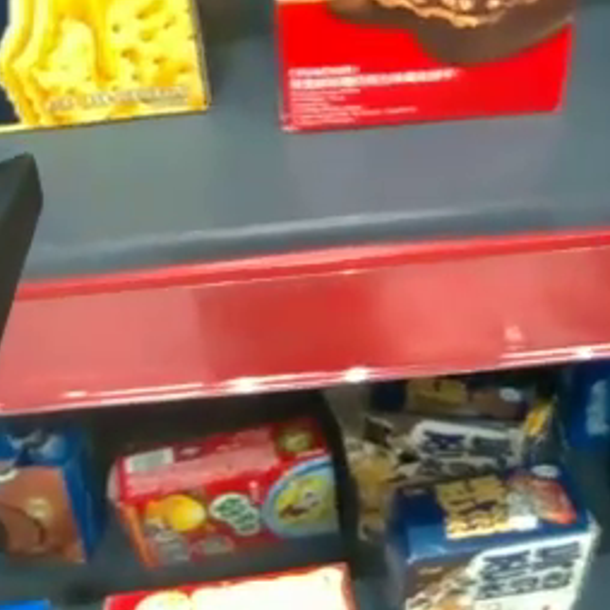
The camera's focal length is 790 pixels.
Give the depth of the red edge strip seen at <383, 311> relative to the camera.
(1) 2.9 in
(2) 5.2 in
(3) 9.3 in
3
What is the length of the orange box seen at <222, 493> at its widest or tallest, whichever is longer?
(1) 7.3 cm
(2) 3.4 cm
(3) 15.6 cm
3
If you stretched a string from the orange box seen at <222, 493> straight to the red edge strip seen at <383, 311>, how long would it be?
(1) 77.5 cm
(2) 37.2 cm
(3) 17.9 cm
2
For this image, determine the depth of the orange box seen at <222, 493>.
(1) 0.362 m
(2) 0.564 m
2
